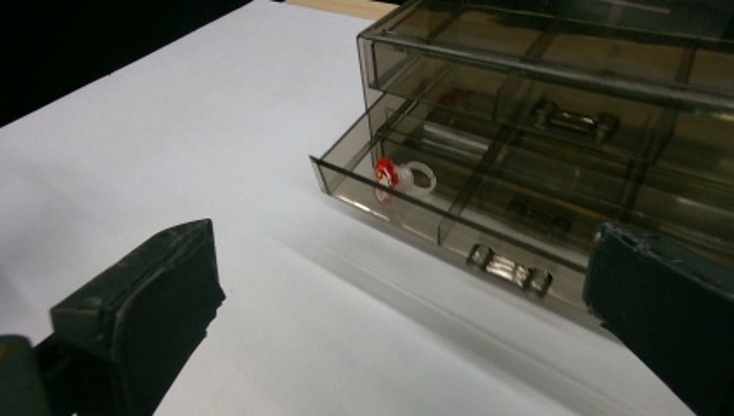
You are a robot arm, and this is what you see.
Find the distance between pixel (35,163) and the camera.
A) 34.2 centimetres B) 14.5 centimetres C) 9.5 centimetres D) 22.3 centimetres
A) 34.2 centimetres
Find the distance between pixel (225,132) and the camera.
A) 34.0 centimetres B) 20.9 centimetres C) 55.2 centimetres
A) 34.0 centimetres
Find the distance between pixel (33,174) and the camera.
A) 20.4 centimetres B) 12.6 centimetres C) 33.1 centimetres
C) 33.1 centimetres
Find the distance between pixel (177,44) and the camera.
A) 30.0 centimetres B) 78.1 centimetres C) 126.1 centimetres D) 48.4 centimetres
D) 48.4 centimetres
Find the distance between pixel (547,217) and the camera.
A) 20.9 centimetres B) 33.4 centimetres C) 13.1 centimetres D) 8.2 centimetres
A) 20.9 centimetres
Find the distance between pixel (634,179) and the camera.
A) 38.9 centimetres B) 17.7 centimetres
B) 17.7 centimetres
